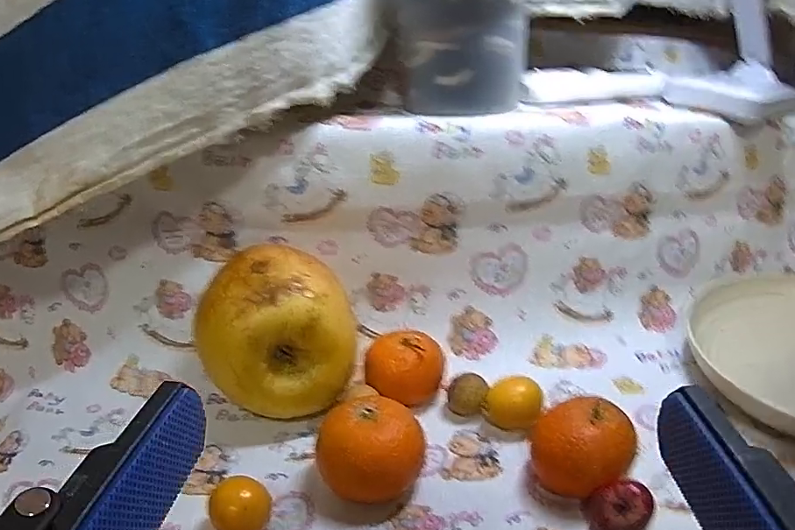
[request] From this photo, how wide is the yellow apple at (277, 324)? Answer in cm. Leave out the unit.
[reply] 8.4
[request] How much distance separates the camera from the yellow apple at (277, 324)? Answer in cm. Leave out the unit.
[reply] 24.1
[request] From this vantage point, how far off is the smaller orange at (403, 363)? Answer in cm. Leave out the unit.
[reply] 27.3
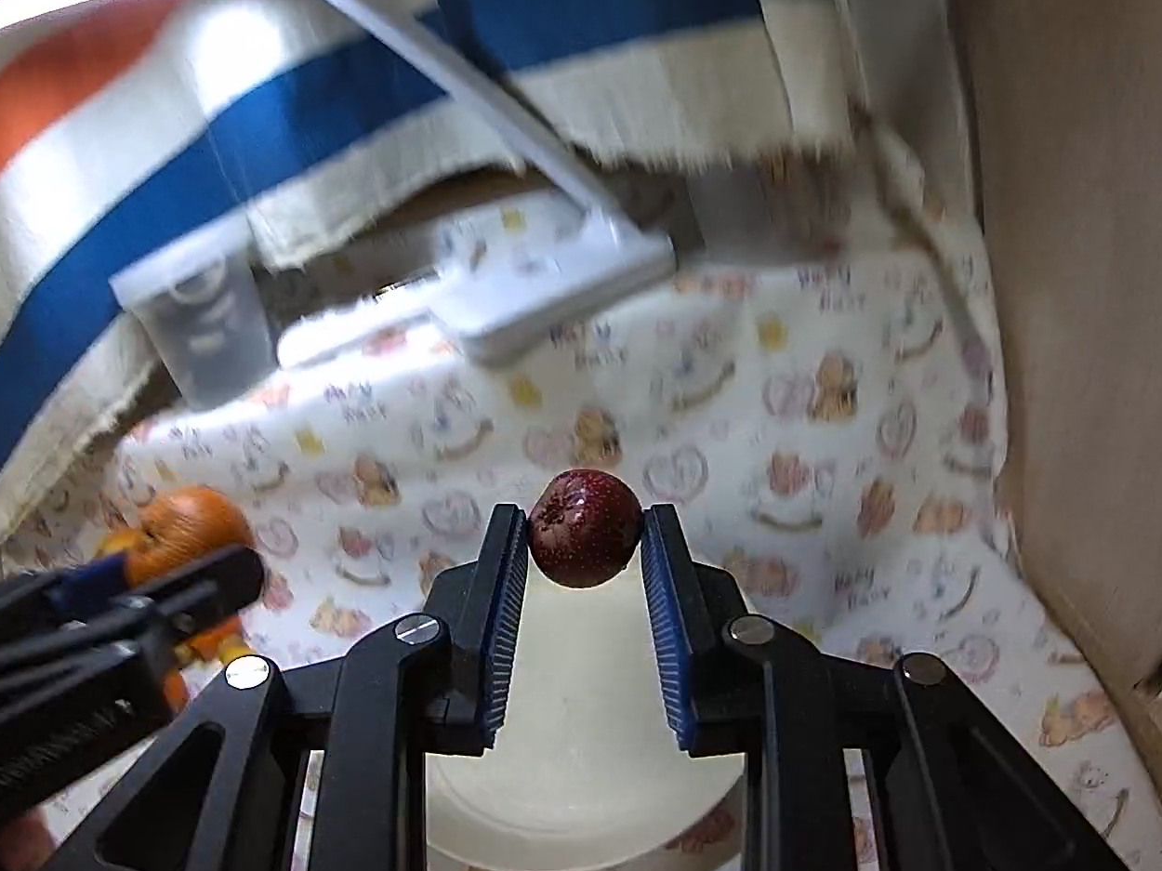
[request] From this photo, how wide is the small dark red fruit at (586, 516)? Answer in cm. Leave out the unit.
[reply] 2.3
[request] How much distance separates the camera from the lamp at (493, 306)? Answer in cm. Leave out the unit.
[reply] 27.9
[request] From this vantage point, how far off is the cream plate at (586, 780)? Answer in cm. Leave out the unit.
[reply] 20.1
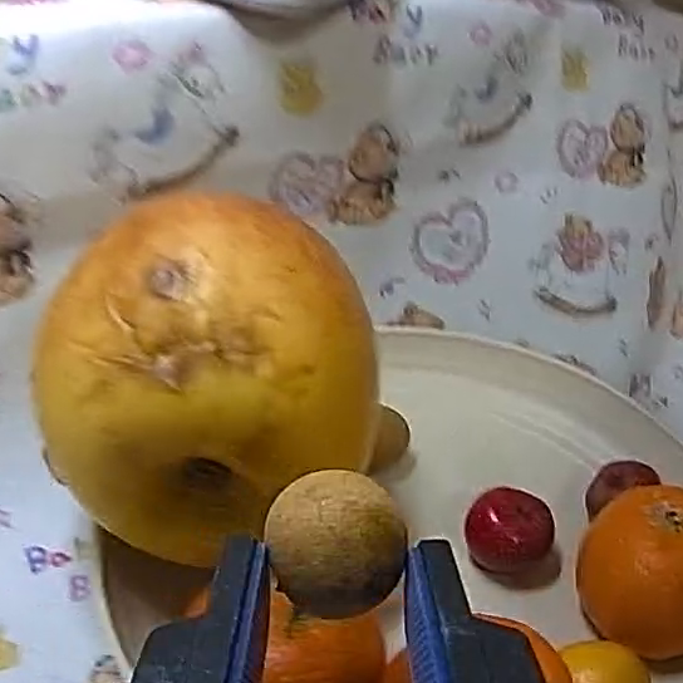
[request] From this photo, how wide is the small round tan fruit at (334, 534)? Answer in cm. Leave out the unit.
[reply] 2.2
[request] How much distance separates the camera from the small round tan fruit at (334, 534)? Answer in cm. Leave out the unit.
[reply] 11.7
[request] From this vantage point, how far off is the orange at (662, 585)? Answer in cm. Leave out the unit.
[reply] 18.3
